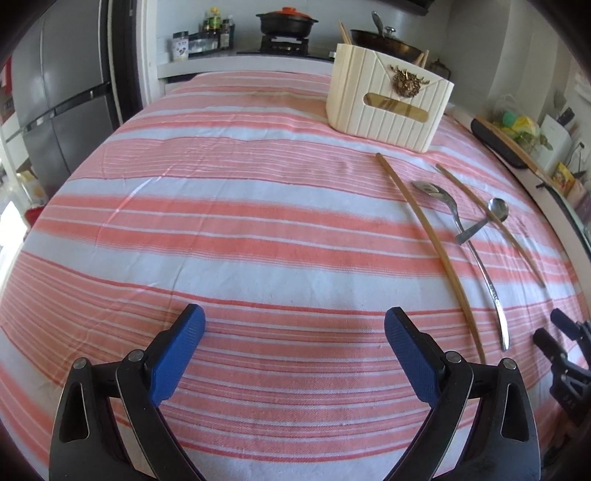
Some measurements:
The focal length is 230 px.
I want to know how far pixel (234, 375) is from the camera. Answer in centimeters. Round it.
9 centimeters
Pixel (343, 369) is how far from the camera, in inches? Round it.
4 inches
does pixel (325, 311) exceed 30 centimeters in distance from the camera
no
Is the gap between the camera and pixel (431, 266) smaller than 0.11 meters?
no
